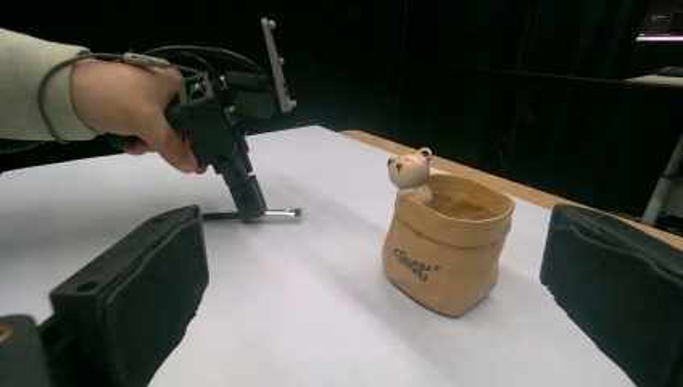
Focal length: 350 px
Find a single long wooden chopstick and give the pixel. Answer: not in the image
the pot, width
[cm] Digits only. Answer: 7.6
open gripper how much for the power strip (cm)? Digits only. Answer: can't see any power strip
